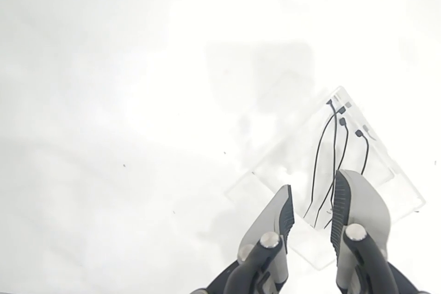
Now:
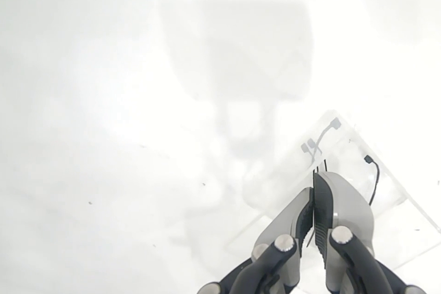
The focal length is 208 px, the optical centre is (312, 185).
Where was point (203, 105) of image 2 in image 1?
[227, 79]
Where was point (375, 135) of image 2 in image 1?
[374, 114]
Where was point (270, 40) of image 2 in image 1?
[288, 25]
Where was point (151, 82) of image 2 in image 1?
[186, 57]
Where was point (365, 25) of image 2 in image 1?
[367, 14]
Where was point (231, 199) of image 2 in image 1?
[243, 170]
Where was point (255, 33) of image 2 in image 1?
[275, 18]
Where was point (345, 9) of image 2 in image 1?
[350, 1]
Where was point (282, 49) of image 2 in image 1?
[297, 33]
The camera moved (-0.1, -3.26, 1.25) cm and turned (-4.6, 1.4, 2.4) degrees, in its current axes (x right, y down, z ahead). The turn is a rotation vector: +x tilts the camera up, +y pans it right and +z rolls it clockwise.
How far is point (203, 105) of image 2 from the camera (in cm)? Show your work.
Same point in image 1: (227, 79)
Lens distortion: small
With the camera's turn undone = (227, 79) rotated by (4.6, -1.4, -2.4) degrees = (212, 60)
Parallax in y = 60 − 105 = -45 px
Pixels from centre = 60 − 185 = -125 px
Depth = (focal length × move down − pixels from centre × move ahead) / parallax = (208 × (-3.26) − (-125) × 1.25) / (-45) = (-678.08 − (-156.25)) / (-45) = -521.83 / (-45) = 11.6 cm
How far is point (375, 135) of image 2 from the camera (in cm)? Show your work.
Same point in image 1: (374, 114)
Lens distortion: small
With the camera's turn undone = (374, 114) rotated by (4.6, -1.4, -2.4) degrees = (367, 93)
Parallax in y = 93 − 135 = -42 px
Pixels from centre = 93 − 185 = -92 px
Depth = (focal length × move down − pixels from centre × move ahead) / parallax = (208 × (-3.26) − (-92) × 1.25) / (-42) = (-678.08 − (-115)) / (-42) = -563.08 / (-42) = 13.4 cm
